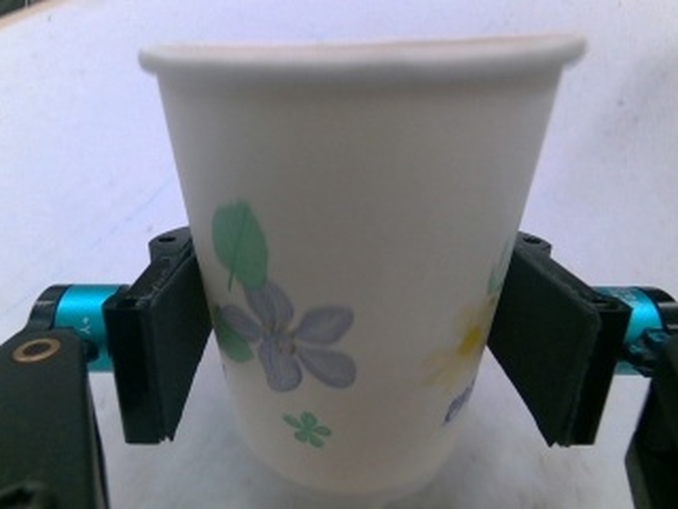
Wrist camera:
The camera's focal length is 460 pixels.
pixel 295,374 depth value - 2.9 in
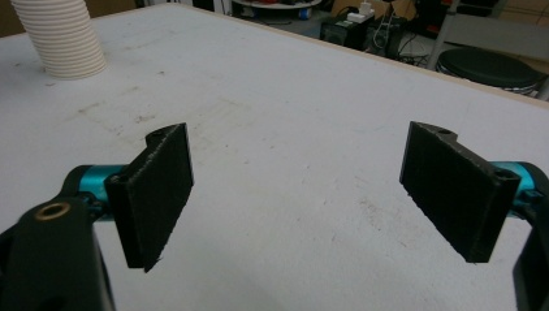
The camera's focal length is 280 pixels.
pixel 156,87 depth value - 14.3 in
